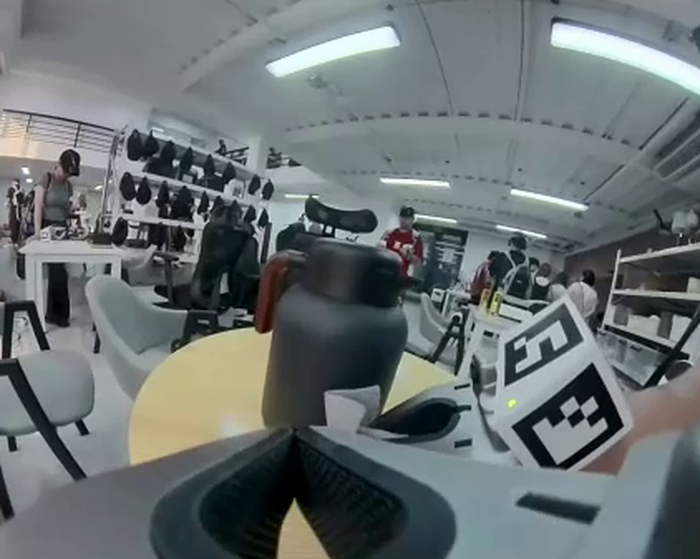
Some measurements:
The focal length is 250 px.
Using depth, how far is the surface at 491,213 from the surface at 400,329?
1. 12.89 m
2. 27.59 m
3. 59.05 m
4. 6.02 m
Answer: 4. 6.02 m
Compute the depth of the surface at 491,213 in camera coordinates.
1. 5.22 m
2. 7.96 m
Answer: 1. 5.22 m
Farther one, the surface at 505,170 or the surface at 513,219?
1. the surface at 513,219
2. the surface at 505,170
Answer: 1. the surface at 513,219
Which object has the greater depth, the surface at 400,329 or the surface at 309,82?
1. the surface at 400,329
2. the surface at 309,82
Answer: 2. the surface at 309,82
